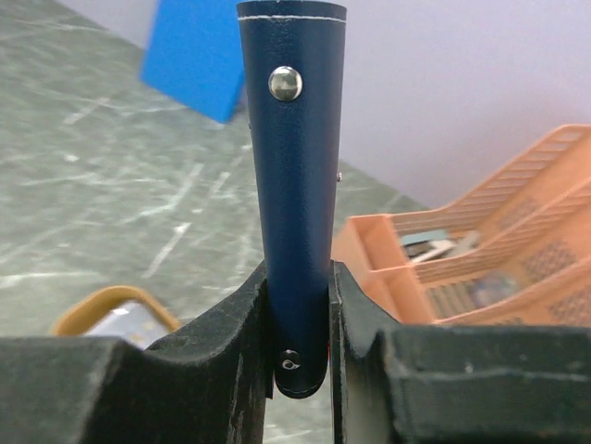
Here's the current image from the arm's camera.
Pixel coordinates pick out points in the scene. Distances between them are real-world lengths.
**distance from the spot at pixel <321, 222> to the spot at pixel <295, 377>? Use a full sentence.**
In the real scene, the spot at pixel <321, 222> and the spot at pixel <295, 377> are separated by 5.3 cm, point to point.

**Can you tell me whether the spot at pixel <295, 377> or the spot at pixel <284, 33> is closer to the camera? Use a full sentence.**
Between the spot at pixel <295, 377> and the spot at pixel <284, 33>, the one closer to the camera is the spot at pixel <284, 33>.

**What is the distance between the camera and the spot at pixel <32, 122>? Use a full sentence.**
Along the camera's viewing axis, the spot at pixel <32, 122> is 57.7 cm out.

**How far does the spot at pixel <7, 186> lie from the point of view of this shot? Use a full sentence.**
The photo places the spot at pixel <7, 186> at a depth of 51.3 cm.

